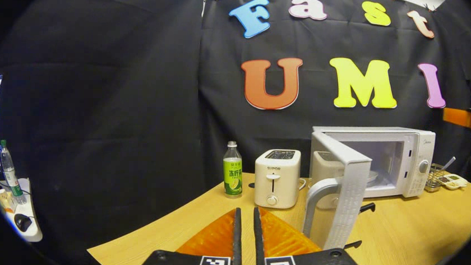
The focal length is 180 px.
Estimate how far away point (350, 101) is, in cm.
72.7
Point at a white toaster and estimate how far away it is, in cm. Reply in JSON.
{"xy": [278, 162], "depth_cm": 44.1}
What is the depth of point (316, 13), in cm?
75.3
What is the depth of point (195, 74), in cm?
82.3
